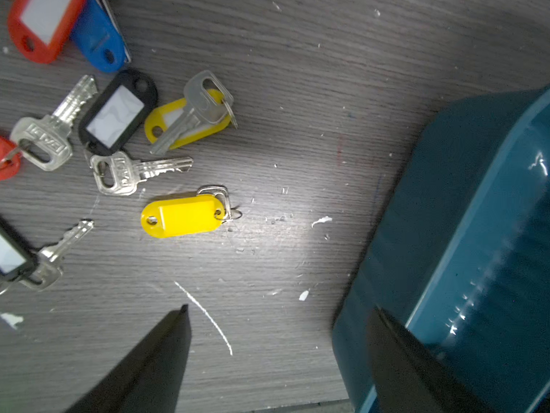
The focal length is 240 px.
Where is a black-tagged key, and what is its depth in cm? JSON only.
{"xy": [125, 104], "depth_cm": 12.7}
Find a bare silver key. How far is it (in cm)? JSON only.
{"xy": [130, 170], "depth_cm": 13.8}
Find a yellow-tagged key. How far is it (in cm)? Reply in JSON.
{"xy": [163, 116], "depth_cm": 13.4}
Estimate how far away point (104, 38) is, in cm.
11.4
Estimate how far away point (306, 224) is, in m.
0.175
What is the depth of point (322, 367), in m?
0.222
